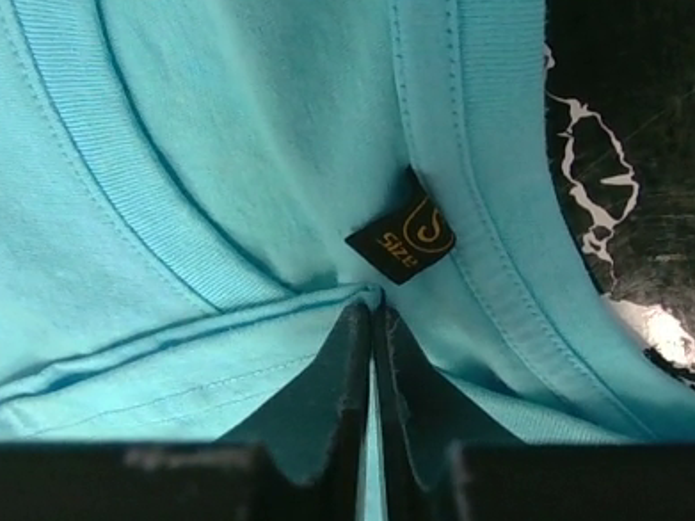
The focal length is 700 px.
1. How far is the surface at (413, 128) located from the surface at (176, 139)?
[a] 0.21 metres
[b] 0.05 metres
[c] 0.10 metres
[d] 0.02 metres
b
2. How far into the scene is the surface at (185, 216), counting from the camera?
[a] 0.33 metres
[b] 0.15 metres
b
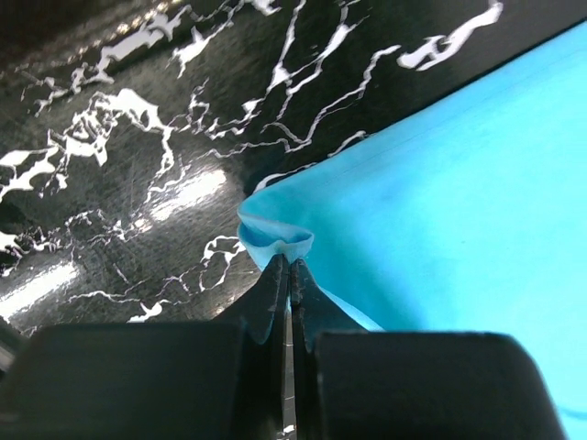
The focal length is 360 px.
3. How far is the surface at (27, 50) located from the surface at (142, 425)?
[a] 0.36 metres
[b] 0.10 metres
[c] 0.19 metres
c
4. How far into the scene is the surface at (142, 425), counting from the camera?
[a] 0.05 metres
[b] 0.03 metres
b
